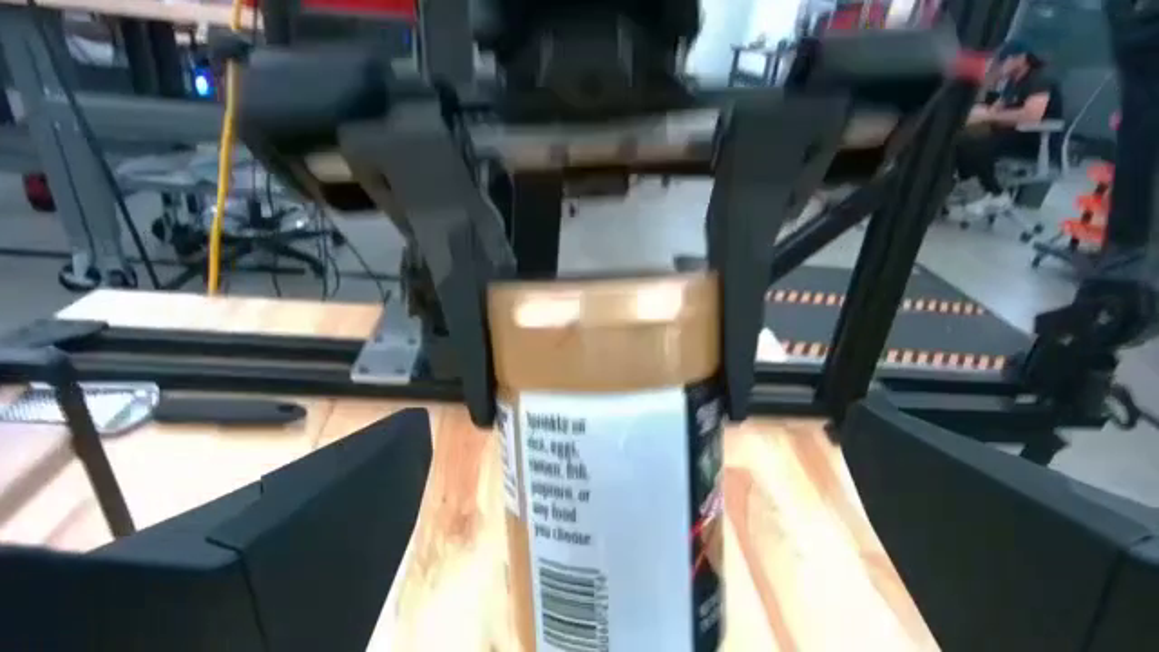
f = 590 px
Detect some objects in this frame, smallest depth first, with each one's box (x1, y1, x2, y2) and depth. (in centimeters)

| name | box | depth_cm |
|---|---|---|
| metal grater | [0, 384, 159, 436] | 46.7 |
| black floor mat | [677, 257, 1030, 369] | 275.0 |

